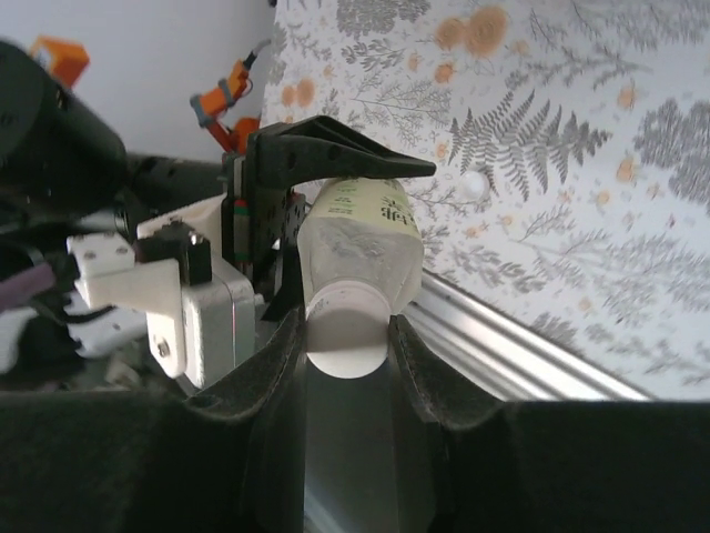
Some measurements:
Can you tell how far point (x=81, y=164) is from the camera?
18.9 centimeters

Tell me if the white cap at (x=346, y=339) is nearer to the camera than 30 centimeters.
yep

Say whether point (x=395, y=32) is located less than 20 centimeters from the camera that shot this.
nope

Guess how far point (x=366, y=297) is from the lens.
14.1 centimeters

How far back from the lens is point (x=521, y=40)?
40.4 centimeters

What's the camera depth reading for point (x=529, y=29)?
39.8 centimeters

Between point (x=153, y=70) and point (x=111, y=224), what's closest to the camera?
point (x=111, y=224)

